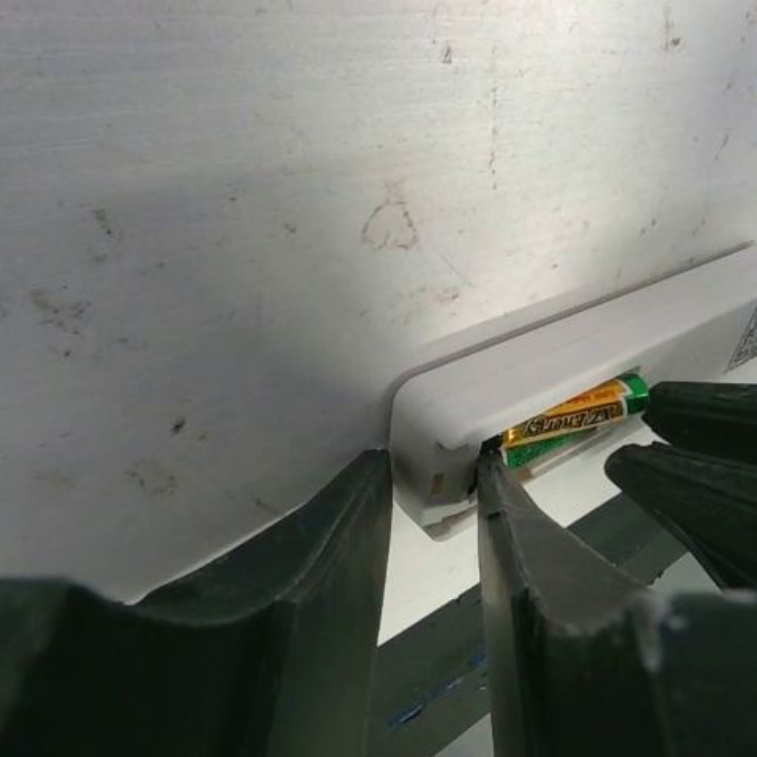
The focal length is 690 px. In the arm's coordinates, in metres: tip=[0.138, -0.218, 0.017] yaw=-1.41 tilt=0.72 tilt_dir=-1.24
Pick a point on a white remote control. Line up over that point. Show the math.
White remote control: at (612, 347)
Where the gripper would land: (433, 464)
Offset right in the image ~ 0.049 m
Offset up in the image ~ 0.011 m
Image right, in the arm's axes = (cos(yaw), sin(yaw)) = (cos(-1.41), sin(-1.41)) = (0.160, -0.987)
Image up, in the arm's axes = (-sin(yaw), cos(yaw)) = (0.987, 0.160)
Move = offset right * image right + offset up * image up = 0.049 * (0.160, -0.987) + 0.011 * (0.987, 0.160) = (0.019, -0.047) m
Target = tip + move = (0.138, -0.218) + (0.019, -0.047) = (0.157, -0.265) m
Length of the move = sqrt(0.019**2 + (-0.047)**2) = 0.051 m
Lined up before the move (within 0.02 m)? 0.051 >= 0.02, so no
